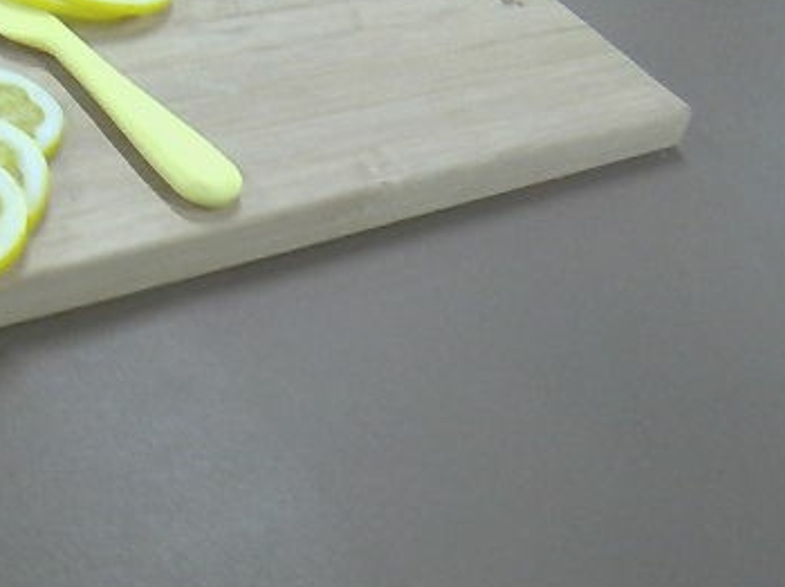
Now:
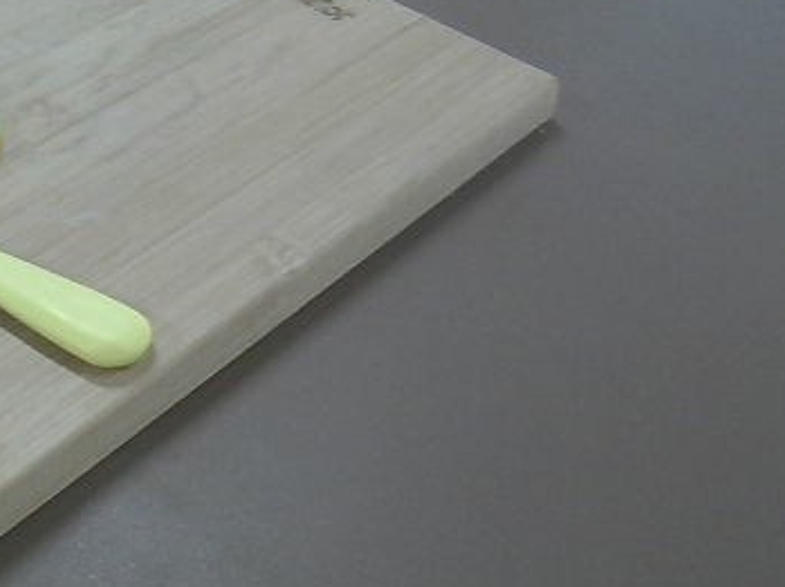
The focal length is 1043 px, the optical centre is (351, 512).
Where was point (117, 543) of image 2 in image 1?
[150, 351]
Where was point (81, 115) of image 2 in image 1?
[250, 10]
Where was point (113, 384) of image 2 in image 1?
[193, 218]
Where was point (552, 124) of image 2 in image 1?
[675, 151]
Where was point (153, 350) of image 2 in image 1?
[238, 204]
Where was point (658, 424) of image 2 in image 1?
[672, 413]
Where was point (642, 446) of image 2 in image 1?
[650, 426]
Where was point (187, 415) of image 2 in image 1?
[250, 273]
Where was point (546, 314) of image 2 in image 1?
[604, 296]
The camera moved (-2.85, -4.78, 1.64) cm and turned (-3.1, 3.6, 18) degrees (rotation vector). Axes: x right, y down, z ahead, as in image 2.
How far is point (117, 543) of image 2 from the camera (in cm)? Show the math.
In image 1: (150, 351)
Lens distortion: small
Without the rotation = (150, 351) rotated by (3.1, -3.6, -18) degrees = (30, 373)
Parallax in y = 373 − 543 = -170 px
Pixels from centre = 373 − 512 = -139 px
Depth = (focal length × move down − pixels from centre × move ahead) / parallax = (1043 × (-4.78) − (-139) × 1.64) / (-170) = (-4985.54 − (-227.96)) / (-170) = -4757.58 / (-170) = 28.0 cm
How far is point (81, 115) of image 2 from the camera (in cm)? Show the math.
In image 1: (250, 10)
Lens distortion: small
Without the rotation = (250, 10) rotated by (3.1, -3.6, -18) degrees = (15, 2)
Parallax in y = 2 − 115 = -113 px
Pixels from centre = 2 − 512 = -510 px
Depth = (focal length × move down − pixels from centre × move ahead) / parallax = (1043 × (-4.78) − (-510) × 1.64) / (-113) = (-4985.54 − (-836.4)) / (-113) = -4149.14 / (-113) = 36.7 cm
